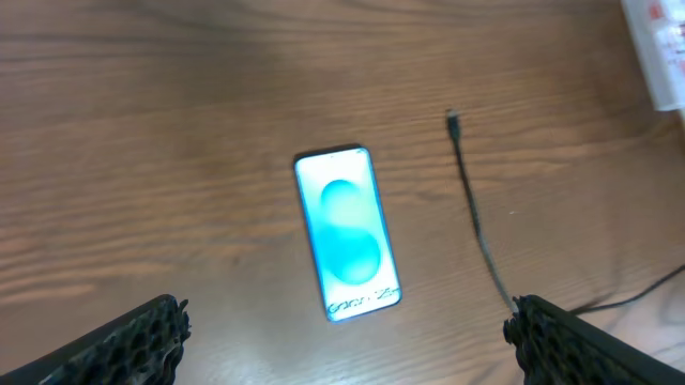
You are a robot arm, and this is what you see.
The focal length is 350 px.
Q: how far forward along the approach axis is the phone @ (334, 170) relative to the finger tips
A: Around 24.3 cm
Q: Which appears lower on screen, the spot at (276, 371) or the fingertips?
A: The spot at (276, 371)
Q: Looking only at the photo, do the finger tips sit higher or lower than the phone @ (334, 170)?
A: Lower
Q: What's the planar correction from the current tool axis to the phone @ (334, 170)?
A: Left 1.0 cm, down 5.8 cm
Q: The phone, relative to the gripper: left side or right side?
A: Left
